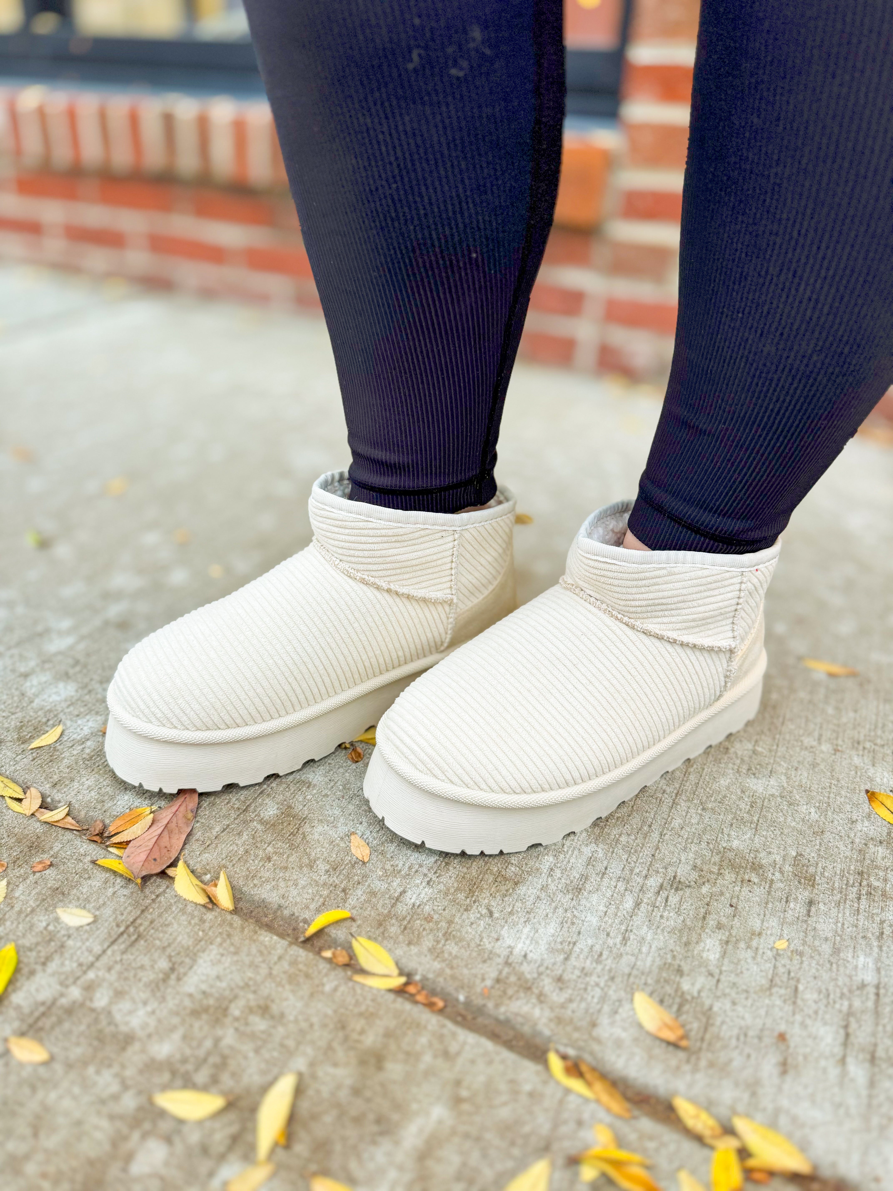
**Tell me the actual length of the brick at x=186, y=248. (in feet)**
I'd guess 0.6 feet.

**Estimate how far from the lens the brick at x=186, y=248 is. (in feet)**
It's 9.9 feet away.

